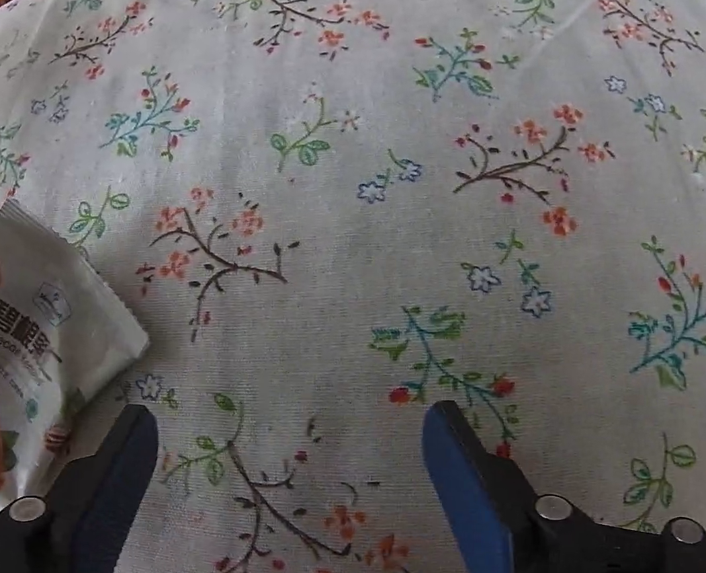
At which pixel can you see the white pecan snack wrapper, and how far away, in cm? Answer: column 26, row 347, 13.7 cm
